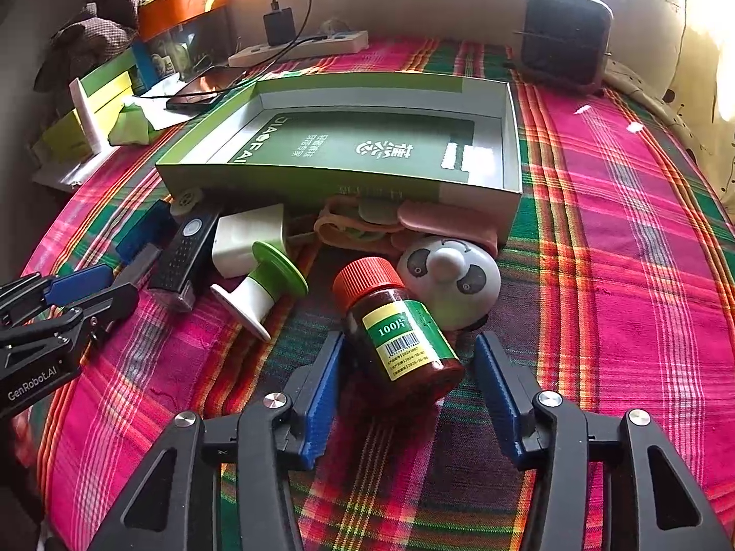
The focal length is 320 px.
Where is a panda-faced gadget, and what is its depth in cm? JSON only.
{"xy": [457, 279], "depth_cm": 12.6}
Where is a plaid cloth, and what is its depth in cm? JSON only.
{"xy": [631, 300], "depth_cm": 13.6}
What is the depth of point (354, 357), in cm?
10.9
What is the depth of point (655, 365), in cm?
11.3
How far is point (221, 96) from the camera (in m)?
0.33
